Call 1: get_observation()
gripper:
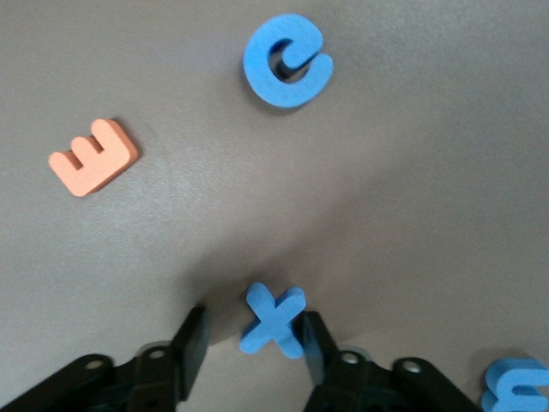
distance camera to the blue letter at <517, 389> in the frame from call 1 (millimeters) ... 153
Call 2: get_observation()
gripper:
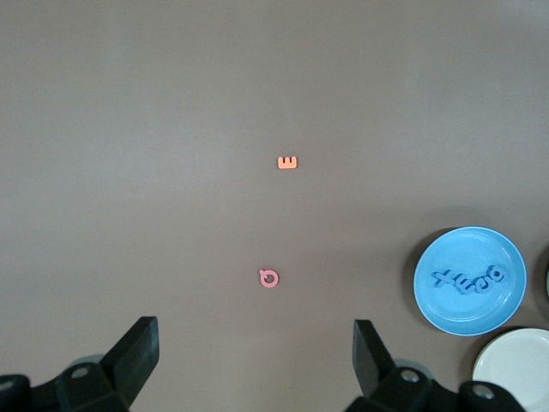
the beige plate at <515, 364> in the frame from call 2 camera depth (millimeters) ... 611
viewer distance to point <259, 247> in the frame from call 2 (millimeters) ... 608
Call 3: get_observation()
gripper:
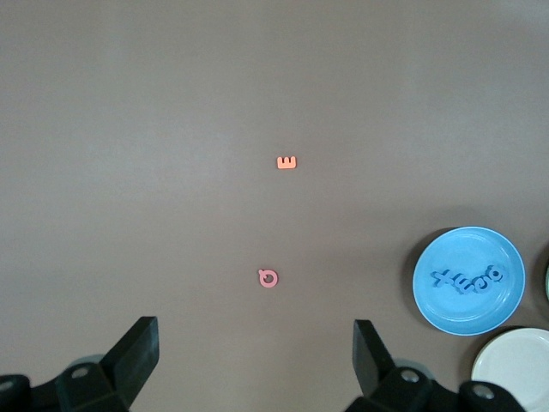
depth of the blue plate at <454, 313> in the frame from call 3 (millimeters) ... 610
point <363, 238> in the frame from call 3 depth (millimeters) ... 604
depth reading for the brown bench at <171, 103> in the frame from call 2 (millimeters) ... 587
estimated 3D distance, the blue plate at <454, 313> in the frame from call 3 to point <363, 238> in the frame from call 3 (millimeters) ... 221
